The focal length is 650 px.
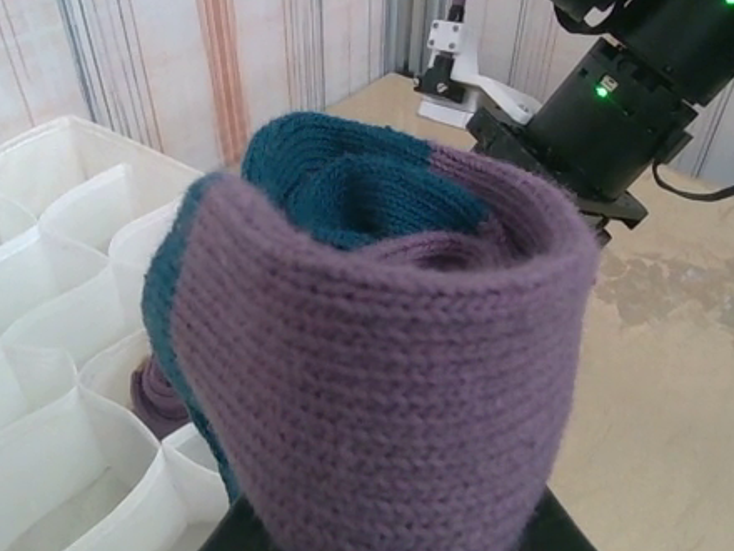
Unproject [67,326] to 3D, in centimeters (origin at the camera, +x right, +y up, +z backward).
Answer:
(-16.8, -2.8, -37.0)

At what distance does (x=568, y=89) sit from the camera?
29.0cm

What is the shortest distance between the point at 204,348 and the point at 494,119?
0.248m

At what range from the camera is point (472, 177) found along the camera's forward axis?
0.098m

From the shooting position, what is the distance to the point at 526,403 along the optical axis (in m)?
0.064

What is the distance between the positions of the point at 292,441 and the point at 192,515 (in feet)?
0.852

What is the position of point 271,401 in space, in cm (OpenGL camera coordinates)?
(-0.9, -1.2, -6.3)

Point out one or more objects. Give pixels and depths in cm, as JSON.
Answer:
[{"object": "rolled sock", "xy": [387, 326], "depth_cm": 5.6}]

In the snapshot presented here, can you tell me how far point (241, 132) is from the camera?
0.655m

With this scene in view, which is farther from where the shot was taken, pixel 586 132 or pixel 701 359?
pixel 701 359

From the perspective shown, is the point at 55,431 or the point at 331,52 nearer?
the point at 55,431

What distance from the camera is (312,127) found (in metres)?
0.103

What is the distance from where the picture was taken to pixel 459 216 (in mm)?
98

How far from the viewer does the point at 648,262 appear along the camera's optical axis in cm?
54.2

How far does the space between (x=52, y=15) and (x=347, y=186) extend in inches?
17.59

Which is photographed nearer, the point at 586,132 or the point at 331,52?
the point at 586,132

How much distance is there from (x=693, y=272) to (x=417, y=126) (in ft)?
1.044

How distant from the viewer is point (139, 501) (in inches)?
11.28
